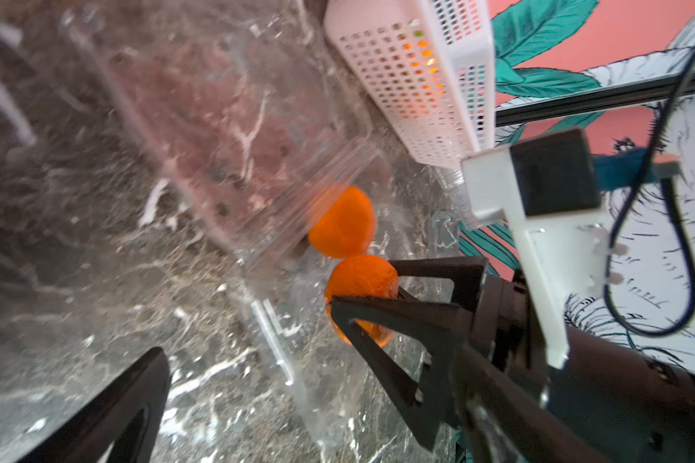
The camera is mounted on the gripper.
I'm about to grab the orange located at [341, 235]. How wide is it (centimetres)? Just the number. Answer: 5.2
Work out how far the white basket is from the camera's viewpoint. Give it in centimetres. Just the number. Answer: 22.5
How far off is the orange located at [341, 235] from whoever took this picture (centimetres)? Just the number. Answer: 22.0
